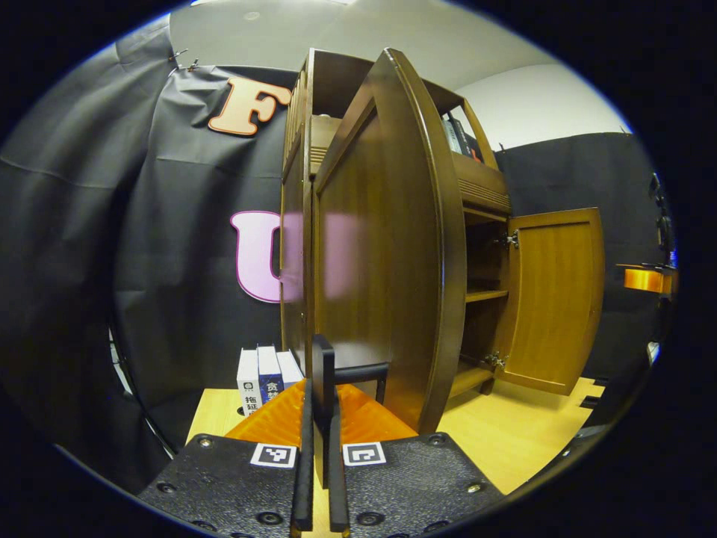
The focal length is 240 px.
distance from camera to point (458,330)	10.9 centimeters
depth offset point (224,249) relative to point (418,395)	46.6 centimeters
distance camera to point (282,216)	59.3 centimeters
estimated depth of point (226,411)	45.7 centimeters
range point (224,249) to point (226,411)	51.5 centimeters
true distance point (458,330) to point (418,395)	4.3 centimeters
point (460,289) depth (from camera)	10.9 centimeters
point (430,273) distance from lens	11.1 centimeters
